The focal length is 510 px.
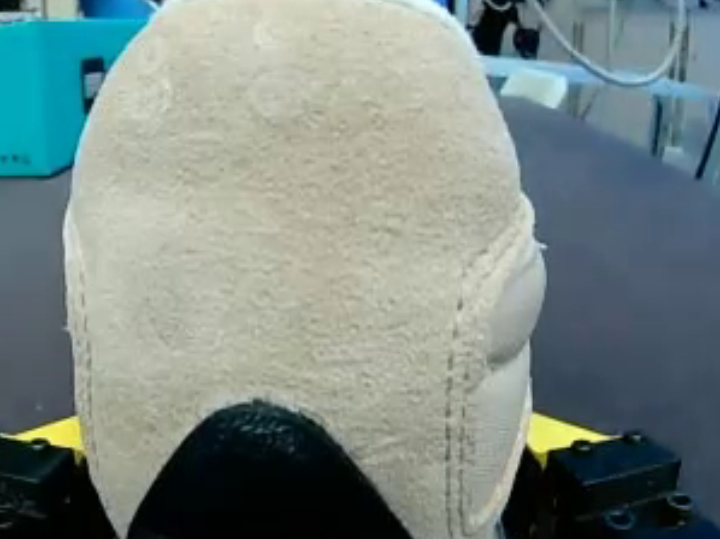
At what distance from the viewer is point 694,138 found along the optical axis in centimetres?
239.1

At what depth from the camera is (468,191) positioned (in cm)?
6.2

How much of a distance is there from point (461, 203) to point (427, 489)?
0.04 m

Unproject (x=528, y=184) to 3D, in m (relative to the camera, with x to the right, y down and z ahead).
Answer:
(0.142, -0.069, 0.407)

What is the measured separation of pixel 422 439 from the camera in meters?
0.06

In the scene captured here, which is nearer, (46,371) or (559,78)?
(46,371)

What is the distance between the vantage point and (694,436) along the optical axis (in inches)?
5.66

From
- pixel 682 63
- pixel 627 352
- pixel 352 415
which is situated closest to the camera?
pixel 352 415

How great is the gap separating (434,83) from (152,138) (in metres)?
0.04

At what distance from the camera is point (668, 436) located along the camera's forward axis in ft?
0.48

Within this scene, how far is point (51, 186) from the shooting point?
0.36 metres

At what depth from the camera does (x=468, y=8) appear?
2.84 metres

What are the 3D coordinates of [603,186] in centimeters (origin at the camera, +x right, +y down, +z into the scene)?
(21.5, -6.8, 40.9)

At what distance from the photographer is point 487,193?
63mm

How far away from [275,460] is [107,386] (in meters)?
0.03

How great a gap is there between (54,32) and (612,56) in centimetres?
450.6

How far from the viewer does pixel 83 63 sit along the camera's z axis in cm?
41.2

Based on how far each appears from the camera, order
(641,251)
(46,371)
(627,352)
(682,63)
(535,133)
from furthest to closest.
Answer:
1. (682,63)
2. (535,133)
3. (641,251)
4. (627,352)
5. (46,371)

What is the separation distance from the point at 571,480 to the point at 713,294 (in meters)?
0.23

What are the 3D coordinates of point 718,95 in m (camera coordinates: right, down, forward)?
(1.894, -0.832, 2.053)

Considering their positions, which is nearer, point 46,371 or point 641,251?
point 46,371

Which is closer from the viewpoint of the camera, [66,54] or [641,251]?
[641,251]

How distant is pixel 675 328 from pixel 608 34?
4559 millimetres
